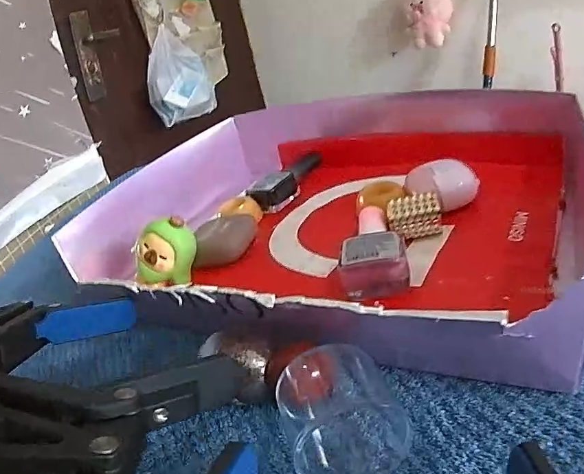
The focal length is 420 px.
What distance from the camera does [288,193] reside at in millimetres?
345

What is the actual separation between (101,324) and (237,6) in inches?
60.49

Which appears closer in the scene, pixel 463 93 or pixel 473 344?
pixel 473 344

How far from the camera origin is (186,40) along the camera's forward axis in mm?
1170

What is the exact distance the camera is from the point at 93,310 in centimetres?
20.1

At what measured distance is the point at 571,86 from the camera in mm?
1067

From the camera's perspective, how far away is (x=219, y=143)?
40.2 centimetres

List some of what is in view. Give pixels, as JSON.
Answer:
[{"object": "clear plastic cup", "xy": [344, 425]}, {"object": "bottle", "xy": [248, 356]}]

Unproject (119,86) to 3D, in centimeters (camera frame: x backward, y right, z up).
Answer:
(-103.1, -47.3, 42.3)

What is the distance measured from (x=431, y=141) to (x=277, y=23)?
134.8 centimetres

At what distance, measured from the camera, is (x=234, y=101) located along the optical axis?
1474 mm

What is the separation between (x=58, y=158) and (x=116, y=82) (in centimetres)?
30.1

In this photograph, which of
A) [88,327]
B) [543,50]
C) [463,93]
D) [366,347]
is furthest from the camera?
[543,50]

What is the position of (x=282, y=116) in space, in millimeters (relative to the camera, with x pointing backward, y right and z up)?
(-385, -12, 113)

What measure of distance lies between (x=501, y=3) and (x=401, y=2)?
0.32 meters

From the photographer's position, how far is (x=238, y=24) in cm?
144.9

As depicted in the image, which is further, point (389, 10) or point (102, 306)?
point (389, 10)

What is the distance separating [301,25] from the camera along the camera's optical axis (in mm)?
1409
